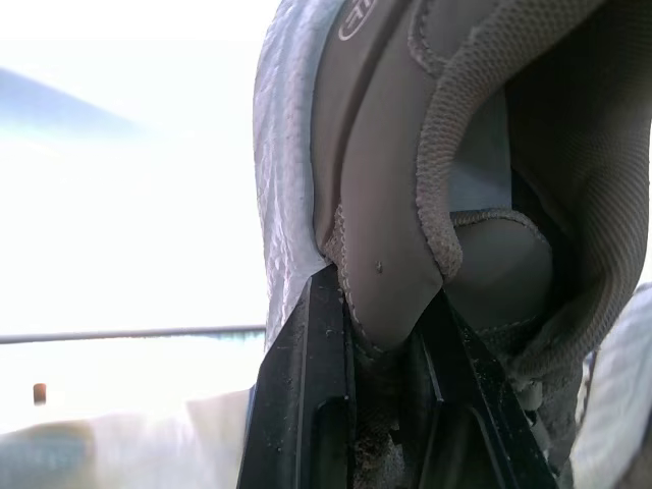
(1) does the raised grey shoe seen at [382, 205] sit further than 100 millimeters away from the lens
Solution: no
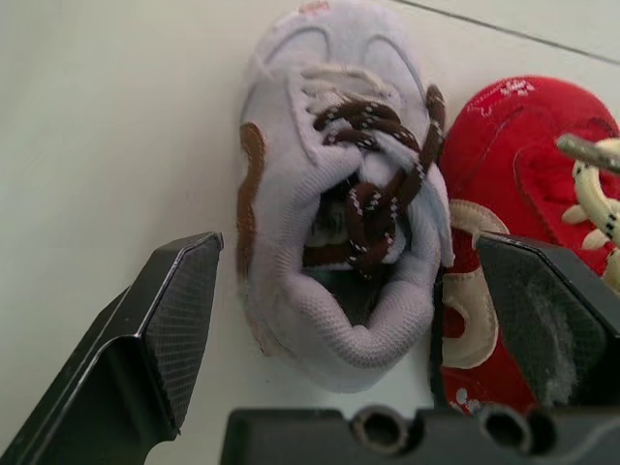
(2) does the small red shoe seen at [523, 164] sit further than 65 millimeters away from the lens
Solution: yes
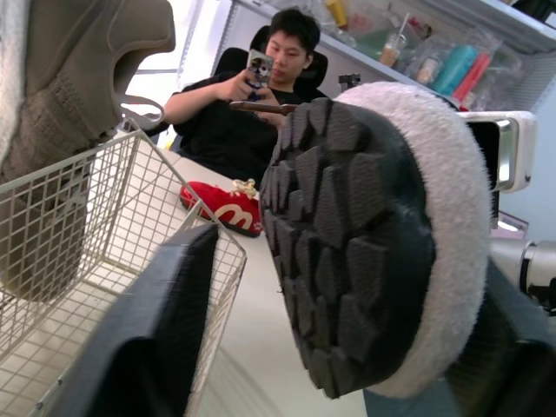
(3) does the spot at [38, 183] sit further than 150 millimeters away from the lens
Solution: yes
